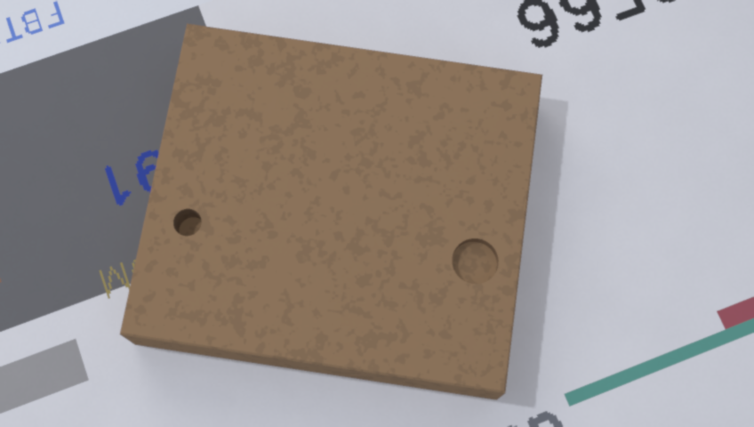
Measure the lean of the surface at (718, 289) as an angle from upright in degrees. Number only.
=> 90
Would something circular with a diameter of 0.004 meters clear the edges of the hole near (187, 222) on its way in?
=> Yes.
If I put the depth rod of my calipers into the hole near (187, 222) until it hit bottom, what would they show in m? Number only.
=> 0.009
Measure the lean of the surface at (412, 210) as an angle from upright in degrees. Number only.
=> 90
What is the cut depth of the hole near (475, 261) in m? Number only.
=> 0.004
